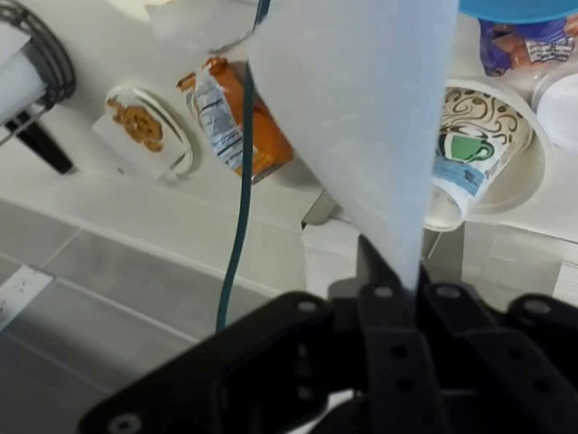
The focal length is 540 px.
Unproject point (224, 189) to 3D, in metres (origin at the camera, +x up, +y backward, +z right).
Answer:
(0.041, -0.807, -0.097)

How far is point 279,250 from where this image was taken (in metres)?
0.78

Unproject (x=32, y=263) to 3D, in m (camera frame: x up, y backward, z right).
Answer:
(-0.074, -0.862, -0.411)

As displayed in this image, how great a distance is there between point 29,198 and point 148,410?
39.70 inches

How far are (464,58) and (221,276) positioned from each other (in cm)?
44.9

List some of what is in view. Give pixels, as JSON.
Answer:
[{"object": "dark cable", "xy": [248, 131]}]

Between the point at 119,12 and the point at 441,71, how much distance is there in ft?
1.94

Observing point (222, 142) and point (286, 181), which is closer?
point (222, 142)

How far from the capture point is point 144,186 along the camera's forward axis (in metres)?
0.93

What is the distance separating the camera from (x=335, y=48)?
15.3 cm

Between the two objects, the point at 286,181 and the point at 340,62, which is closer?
the point at 340,62

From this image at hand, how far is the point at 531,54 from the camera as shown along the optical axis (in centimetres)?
41.2

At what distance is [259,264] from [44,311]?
322 mm

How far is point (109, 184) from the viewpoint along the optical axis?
96.9 cm

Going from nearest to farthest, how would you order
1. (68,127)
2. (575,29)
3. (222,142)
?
(575,29), (222,142), (68,127)

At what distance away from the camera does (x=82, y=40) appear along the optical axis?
2.389 feet

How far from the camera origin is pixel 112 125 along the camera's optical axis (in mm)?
795

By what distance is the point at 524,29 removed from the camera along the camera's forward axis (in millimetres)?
394
